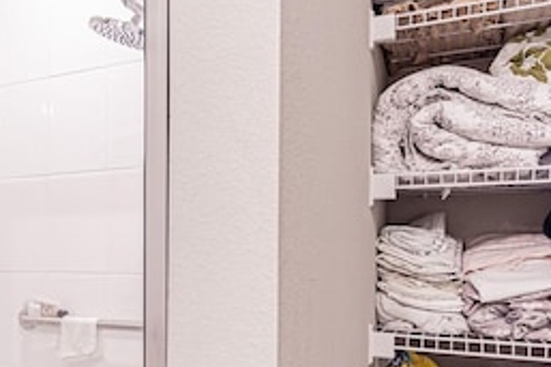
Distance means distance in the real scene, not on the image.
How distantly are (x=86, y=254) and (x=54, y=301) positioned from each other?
0.11 metres

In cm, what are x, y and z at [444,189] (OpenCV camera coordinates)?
(31, 2, 134)

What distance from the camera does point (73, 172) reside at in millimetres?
1037

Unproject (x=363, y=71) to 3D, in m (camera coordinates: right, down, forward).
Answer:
(0.15, -0.20, 1.27)

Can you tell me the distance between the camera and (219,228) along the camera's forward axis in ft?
2.38

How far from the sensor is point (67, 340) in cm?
102

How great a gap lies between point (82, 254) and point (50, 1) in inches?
17.9

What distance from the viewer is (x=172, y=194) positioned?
0.75 m

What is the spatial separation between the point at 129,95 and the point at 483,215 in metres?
0.87

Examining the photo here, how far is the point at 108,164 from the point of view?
992 millimetres

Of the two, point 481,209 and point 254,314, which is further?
point 481,209

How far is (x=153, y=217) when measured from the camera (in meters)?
0.78

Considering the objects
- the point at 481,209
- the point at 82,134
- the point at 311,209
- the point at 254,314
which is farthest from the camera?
the point at 481,209

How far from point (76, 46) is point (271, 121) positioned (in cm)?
51

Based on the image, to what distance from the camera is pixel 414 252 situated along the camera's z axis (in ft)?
4.25

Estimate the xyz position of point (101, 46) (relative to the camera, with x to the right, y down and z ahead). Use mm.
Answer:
(-289, -227, 1023)

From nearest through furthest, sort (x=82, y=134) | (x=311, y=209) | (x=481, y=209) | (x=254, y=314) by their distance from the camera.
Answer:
(x=254, y=314) < (x=311, y=209) < (x=82, y=134) < (x=481, y=209)

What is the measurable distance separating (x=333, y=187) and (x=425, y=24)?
457 mm

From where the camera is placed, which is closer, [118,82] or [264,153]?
[264,153]

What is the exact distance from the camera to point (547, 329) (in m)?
1.21

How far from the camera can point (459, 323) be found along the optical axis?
1.25m

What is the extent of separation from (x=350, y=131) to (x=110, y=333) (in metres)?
0.52

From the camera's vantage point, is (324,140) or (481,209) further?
(481,209)
